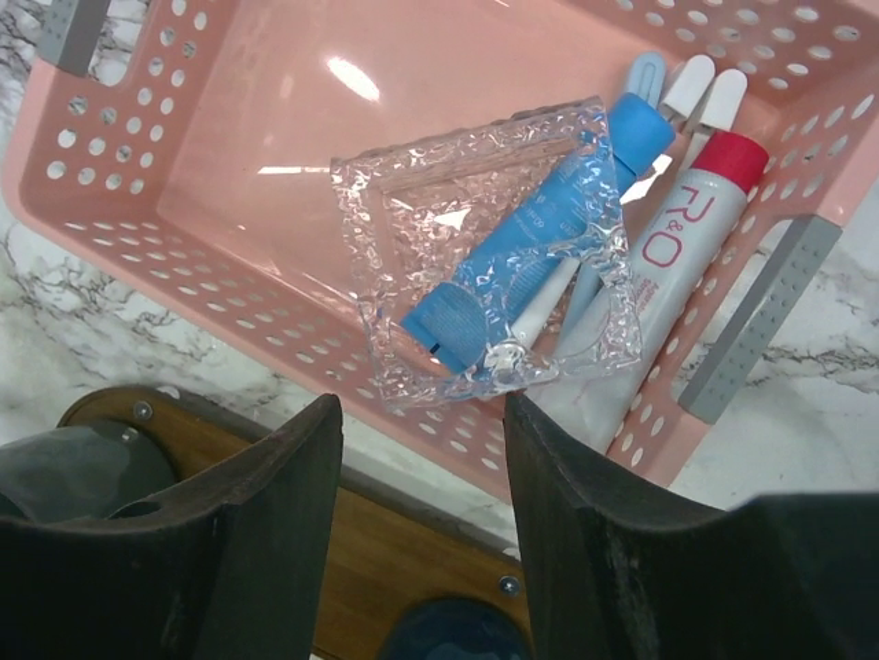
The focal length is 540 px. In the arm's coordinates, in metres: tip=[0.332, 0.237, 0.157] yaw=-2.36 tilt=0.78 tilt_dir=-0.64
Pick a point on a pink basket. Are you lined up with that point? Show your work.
Pink basket: at (181, 178)
Going straight down, the gripper lands at: (452, 370)
Error right in the image: about -0.160 m
Error up in the image: about 0.093 m
Image right, in the arm's axes = (cos(yaw), sin(yaw)) = (cos(-2.36), sin(-2.36)) = (-0.710, -0.704)
Image up, in the arm's axes = (-sin(yaw), cos(yaw)) = (0.704, -0.710)
Move = error right * image right + error up * image up = -0.160 * (-0.710, -0.704) + 0.093 * (0.704, -0.710) = (0.179, 0.047) m
Target = tip + move = (0.332, 0.237) + (0.179, 0.047) = (0.511, 0.284) m
Distance to move = sqrt(0.179^2 + 0.047^2) = 0.185 m
Lined up (within 0.02 m)? 0.185 >= 0.02, so no
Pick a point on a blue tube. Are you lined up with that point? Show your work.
Blue tube: at (447, 322)
Going straight down, the gripper lands at: (452, 370)
Error right in the image: about -0.001 m
Error up in the image: about 0.018 m
Image right, in the arm's axes = (cos(yaw), sin(yaw)) = (cos(-2.36), sin(-2.36)) = (-0.710, -0.704)
Image up, in the arm's axes = (-sin(yaw), cos(yaw)) = (0.704, -0.710)
Move = error right * image right + error up * image up = -0.001 * (-0.710, -0.704) + 0.018 * (0.704, -0.710) = (0.013, -0.012) m
Target = tip + move = (0.332, 0.237) + (0.013, -0.012) = (0.345, 0.225) m
Distance to move = sqrt(0.013^2 + (-0.012)^2) = 0.018 m
Lined up (within 0.02 m)? 0.018 < 0.02, so yes
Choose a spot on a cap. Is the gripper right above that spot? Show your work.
Cap: at (731, 157)
Going straight down, the gripper lands at: (452, 370)
Error right in the image: about 0.112 m
Error up in the image: about 0.083 m
Image right, in the arm's axes = (cos(yaw), sin(yaw)) = (cos(-2.36), sin(-2.36)) = (-0.710, -0.704)
Image up, in the arm's axes = (-sin(yaw), cos(yaw)) = (0.704, -0.710)
Move = error right * image right + error up * image up = 0.112 * (-0.710, -0.704) + 0.083 * (0.704, -0.710) = (-0.021, -0.138) m
Target = tip + move = (0.332, 0.237) + (-0.021, -0.138) = (0.311, 0.099) m
Distance to move = sqrt((-0.021)^2 + (-0.138)^2) = 0.140 m
Lined up (within 0.02 m)? 0.140 >= 0.02, so no
